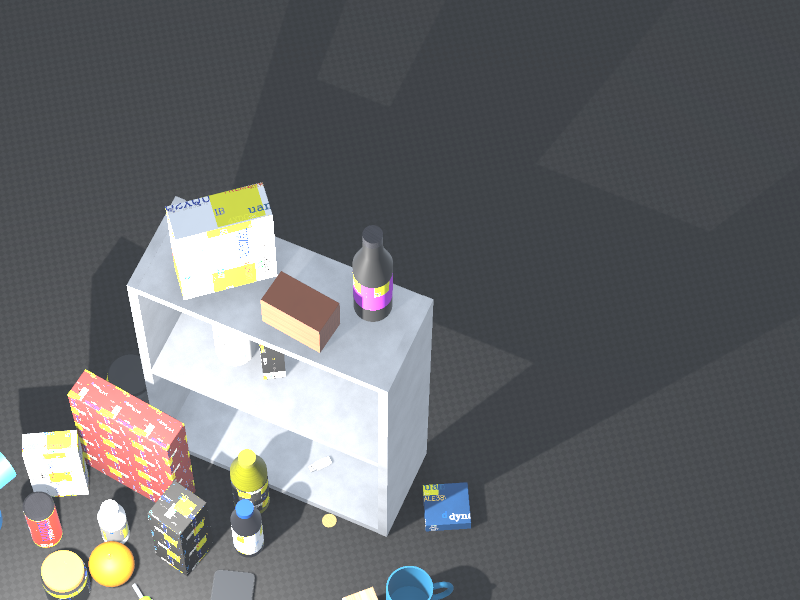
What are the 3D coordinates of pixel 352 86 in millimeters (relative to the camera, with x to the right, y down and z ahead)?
(-89, -398, 4855)

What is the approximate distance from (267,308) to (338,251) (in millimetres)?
800

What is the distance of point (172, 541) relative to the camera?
14.131 ft

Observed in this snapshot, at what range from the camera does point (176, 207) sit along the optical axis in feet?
12.553

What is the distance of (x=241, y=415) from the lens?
4.540 m

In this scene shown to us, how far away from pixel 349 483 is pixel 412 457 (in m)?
0.150

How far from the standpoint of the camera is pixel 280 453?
4509 millimetres

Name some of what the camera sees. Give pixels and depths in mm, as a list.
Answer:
- box [180, 528]: 4255 mm

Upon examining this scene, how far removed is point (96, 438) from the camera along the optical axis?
4.364m

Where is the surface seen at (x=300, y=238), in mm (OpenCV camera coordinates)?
(-180, -111, 4713)

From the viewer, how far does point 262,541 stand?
442.1 centimetres

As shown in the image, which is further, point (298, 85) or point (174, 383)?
point (298, 85)

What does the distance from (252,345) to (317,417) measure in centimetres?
15.8

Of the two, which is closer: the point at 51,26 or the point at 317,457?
the point at 317,457

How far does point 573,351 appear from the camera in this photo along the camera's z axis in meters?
4.618

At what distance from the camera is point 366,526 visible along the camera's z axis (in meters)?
4.460

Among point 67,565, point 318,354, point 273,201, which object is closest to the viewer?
point 318,354

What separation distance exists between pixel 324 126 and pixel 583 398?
0.718 m
